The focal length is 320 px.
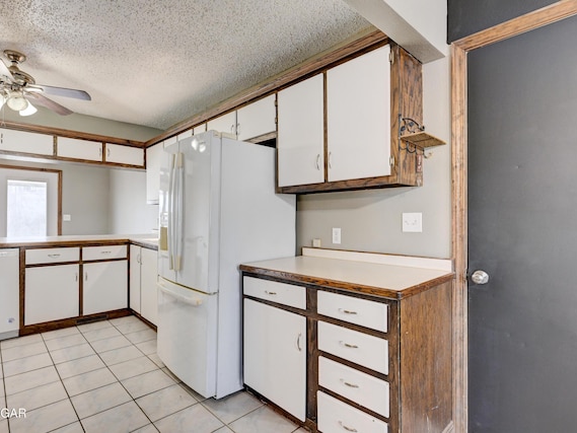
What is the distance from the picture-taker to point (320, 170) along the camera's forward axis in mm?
2090

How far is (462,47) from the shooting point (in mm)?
1776

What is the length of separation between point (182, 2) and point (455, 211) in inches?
80.8

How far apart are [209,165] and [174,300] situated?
1026 millimetres

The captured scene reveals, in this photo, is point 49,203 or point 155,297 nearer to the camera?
point 155,297

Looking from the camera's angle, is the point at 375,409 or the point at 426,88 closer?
the point at 375,409

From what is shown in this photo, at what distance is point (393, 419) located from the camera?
1.36m

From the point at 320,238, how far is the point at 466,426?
1.41 meters

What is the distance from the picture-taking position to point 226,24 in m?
2.19

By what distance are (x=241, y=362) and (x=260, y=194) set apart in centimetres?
117

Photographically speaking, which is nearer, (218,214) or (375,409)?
(375,409)

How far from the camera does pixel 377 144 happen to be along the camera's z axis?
1.80m

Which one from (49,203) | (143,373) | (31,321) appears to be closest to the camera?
(143,373)

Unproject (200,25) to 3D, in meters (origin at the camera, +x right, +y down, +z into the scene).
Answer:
(-0.62, -1.33, 2.19)

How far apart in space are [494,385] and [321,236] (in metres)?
1.34

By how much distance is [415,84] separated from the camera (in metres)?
1.85

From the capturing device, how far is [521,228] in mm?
1611

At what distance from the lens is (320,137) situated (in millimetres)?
2084

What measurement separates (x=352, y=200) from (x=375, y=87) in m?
0.78

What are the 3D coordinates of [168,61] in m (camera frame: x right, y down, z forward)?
(-1.03, -1.34, 2.69)

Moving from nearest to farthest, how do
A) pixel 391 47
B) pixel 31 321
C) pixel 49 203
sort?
pixel 391 47
pixel 31 321
pixel 49 203

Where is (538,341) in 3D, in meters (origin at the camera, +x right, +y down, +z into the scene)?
(1.18, 0.59, 1.56)

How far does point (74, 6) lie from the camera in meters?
1.96
